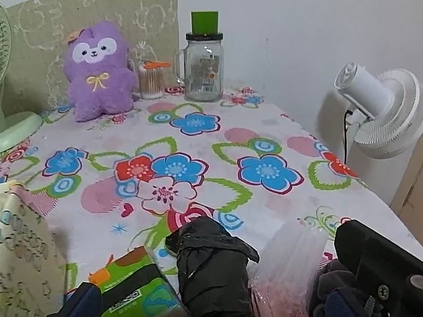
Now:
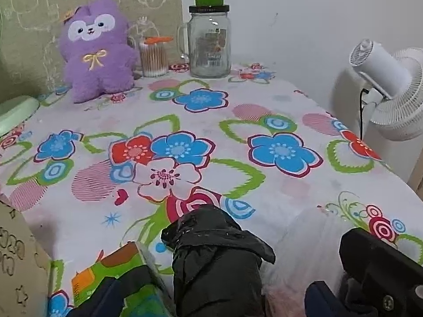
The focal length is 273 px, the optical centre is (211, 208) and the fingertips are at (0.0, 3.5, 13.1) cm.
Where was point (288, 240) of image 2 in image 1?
[271, 245]
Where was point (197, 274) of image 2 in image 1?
[197, 268]
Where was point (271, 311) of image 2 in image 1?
[256, 300]
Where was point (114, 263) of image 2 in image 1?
[127, 263]
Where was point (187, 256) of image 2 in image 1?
[189, 255]
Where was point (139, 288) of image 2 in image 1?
[150, 280]
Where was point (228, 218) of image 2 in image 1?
[221, 227]
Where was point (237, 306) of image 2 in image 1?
[230, 292]
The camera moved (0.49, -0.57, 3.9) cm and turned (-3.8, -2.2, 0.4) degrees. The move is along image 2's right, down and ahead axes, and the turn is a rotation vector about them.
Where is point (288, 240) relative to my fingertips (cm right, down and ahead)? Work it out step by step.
Match in image 1: (271, 245)
Lens distortion: too large to triangulate
Depth ~ 20.4 cm
Right of the camera ~ 6.0 cm
Down from the camera ~ 2.5 cm
From the fingertips = (right, down, depth) - fingertips = (6.0, 2.5, 20.4) - (0.0, 3.5, 13.1) = (6.0, -1.0, 7.3) cm
Between the fingers? no
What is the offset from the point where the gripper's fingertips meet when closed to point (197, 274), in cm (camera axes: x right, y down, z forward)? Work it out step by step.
Match in image 1: (197, 268)
Lens distortion: small
With the camera's turn undone = (197, 268) rotated by (3.8, 2.2, -0.4) degrees = (208, 249)
Parallax in y = 249 - 274 = -25 px
Pixels from centre = 249 - 208 = 41 px
Depth = (focal length * move down - pixels from centre * move ahead) / parallax = (273 * (-0.57) - 41 * 3.9) / (-25) = (-155.61 - 159.9) / (-25) = -315.51 / (-25) = 12.6 cm
Right of the camera = (x - centre x) * depth / focal length = (197 - 211) * 12.6 / 273 = -0.6 cm
Down from the camera = (y - centre y) * depth / focal length = (274 - 208) * 12.6 / 273 = 3.0 cm
From the fingertips = (right, down, depth) - fingertips = (-0.6, 3.0, 12.6) - (0.0, 3.5, 13.1) = (-0.6, -0.5, -0.5) cm
Between the fingers? yes
